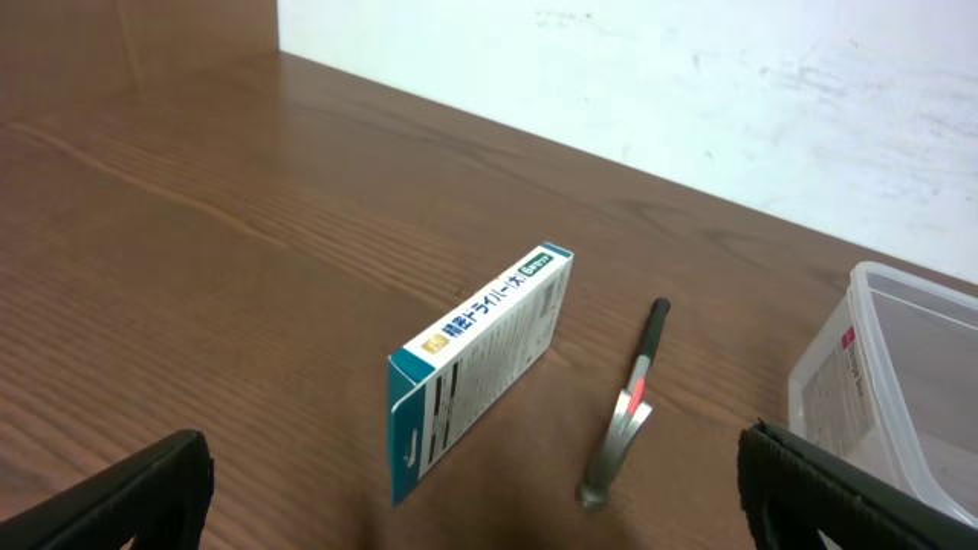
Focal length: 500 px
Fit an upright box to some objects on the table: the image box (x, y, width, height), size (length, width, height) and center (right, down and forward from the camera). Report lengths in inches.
1. white screwdriver set box: [388, 243, 185, 261]; [5.4, 1.1, 3.1]; [-0.2, 1.9, 10.4] in

